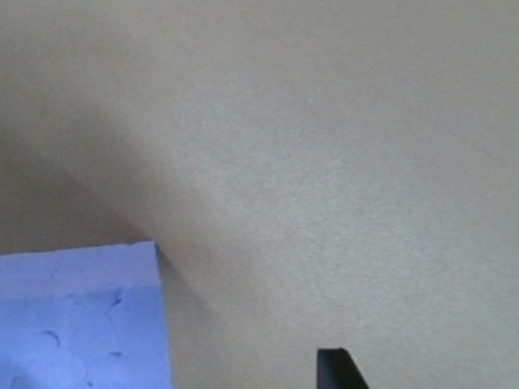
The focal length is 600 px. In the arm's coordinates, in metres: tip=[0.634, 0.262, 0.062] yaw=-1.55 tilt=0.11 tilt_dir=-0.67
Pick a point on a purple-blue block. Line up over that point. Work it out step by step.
Purple-blue block: pixel (59, 335)
Going straight down, the gripper lands at: (141, 342)
Error right in the image ≈ -0.024 m
Error up in the image ≈ 0.003 m
Image right, in the arm's axes = (cos(yaw), sin(yaw)) = (cos(-1.55), sin(-1.55)) = (0.021, -1.000)
Image up, in the arm's axes = (-sin(yaw), cos(yaw)) = (1.000, 0.021)
Move = error right · image right + error up · image up = -0.024 · (0.021, -1.000) + 0.003 · (1.000, 0.021) = (0.002, 0.024) m
New position = tip + move = (0.634, 0.262) + (0.002, 0.024) = (0.636, 0.286) m
Distance to move = √(0.002² + 0.024²) = 0.024 m
Already lined up (within 0.02 m)? 0.024 ≥ 0.02, so no
